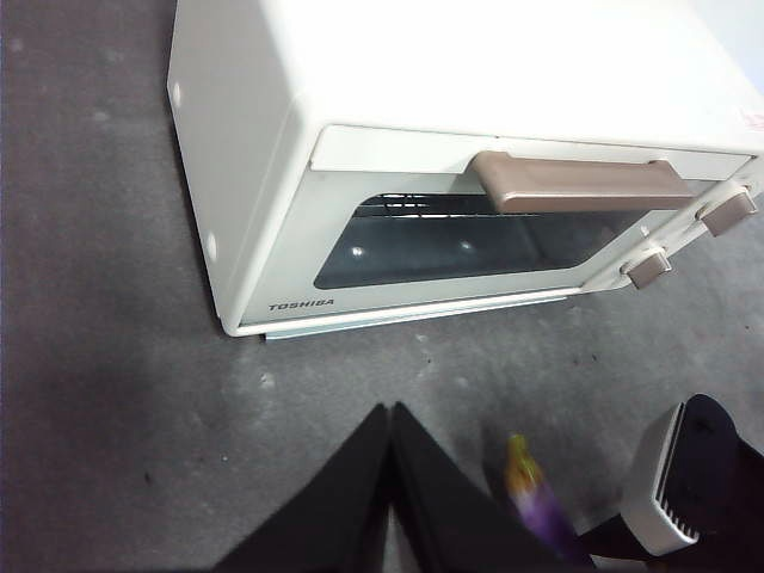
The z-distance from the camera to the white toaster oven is 21 cm.
